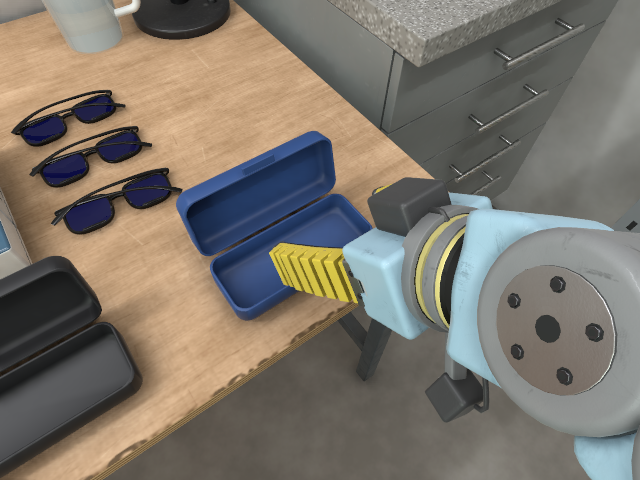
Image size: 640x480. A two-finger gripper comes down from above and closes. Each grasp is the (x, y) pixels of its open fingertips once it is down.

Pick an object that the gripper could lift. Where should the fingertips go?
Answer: [[87, 142], [97, 166]]

